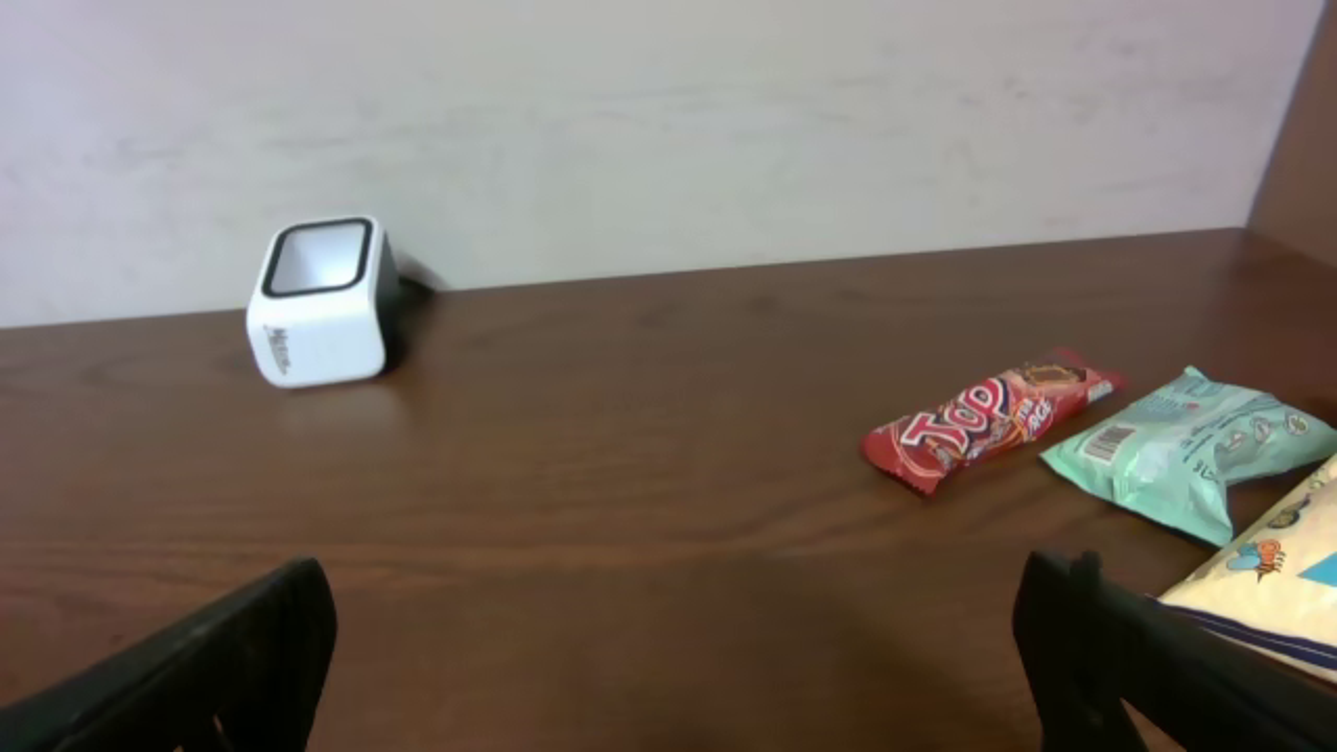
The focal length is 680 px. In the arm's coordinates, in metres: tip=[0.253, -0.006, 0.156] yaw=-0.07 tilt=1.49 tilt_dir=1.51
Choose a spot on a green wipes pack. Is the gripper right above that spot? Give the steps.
Green wipes pack: pixel (1208, 435)
Spot straight below the gripper: below the picture
Offset right in the picture: about 0.251 m
Offset up in the picture: about 0.207 m
Picture right, in the arm's axes = (cos(yaw), sin(yaw)) = (cos(-0.07), sin(-0.07)) = (0.998, -0.070)
Picture up, in the arm's axes = (-sin(yaw), cos(yaw)) = (0.070, 0.998)
Move = offset right * picture right + offset up * picture up = 0.251 * (0.998, -0.070) + 0.207 * (0.070, 0.998) = (0.265, 0.189) m
Goal = tip + move = (0.253, -0.006) + (0.265, 0.189) = (0.518, 0.183) m
Distance to move = sqrt(0.265^2 + 0.189^2) = 0.325 m
Lined up (within 0.02 m)? 0.325 >= 0.02, so no
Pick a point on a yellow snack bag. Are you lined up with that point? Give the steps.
Yellow snack bag: pixel (1256, 596)
Spot straight below the gripper: below the picture
Offset right in the picture: about 0.211 m
Offset up in the picture: about 0.118 m
Picture right, in the arm's axes = (cos(yaw), sin(yaw)) = (cos(-0.07), sin(-0.07)) = (0.998, -0.070)
Picture up, in the arm's axes = (-sin(yaw), cos(yaw)) = (0.070, 0.998)
Move = offset right * picture right + offset up * picture up = 0.211 * (0.998, -0.070) + 0.118 * (0.070, 0.998) = (0.219, 0.103) m
Goal = tip + move = (0.253, -0.006) + (0.219, 0.103) = (0.472, 0.097) m
Distance to move = sqrt(0.219^2 + 0.103^2) = 0.242 m
Lined up (within 0.02 m)? 0.242 >= 0.02, so no
